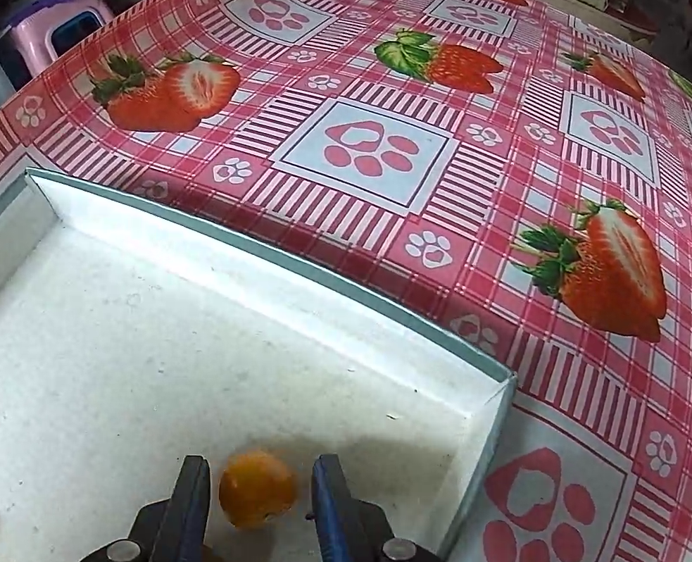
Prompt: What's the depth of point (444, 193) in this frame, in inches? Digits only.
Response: 7.6

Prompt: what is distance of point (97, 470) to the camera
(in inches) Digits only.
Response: 4.5

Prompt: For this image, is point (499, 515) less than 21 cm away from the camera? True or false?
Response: true

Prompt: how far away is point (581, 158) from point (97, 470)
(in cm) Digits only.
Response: 28.1

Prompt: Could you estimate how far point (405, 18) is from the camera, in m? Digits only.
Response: 0.313

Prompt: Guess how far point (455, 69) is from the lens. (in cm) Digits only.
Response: 26.4

